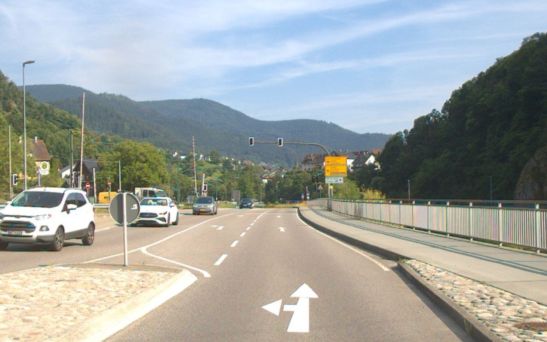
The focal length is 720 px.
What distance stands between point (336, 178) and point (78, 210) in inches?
2144

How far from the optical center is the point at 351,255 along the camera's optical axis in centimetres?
1921

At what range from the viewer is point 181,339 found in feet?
24.5

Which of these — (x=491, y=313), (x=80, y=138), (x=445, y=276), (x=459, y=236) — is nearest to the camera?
(x=491, y=313)

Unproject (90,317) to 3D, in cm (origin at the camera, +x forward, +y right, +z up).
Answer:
(777, -201, -153)

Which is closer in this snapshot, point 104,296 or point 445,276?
point 104,296

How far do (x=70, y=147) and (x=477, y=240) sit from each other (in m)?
53.5

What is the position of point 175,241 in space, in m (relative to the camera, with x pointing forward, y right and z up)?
(23.41, -3.23, -2.21)

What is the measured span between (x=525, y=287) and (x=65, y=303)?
6.48m

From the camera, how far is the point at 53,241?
1897 cm

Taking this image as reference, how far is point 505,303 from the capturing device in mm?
9555

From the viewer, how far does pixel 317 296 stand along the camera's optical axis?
11089 mm

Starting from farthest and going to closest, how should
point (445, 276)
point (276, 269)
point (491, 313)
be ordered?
point (276, 269) → point (445, 276) → point (491, 313)

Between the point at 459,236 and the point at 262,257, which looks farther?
the point at 459,236

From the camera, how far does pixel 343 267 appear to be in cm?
1584

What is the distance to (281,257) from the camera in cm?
1809

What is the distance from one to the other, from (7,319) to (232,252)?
12158 mm

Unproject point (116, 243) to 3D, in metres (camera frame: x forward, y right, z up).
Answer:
(21.82, -4.82, -2.12)

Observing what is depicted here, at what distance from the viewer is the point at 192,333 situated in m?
7.81

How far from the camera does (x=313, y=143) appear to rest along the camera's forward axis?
2895 inches

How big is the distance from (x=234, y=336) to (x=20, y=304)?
8.75ft

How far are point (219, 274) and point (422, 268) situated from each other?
402cm
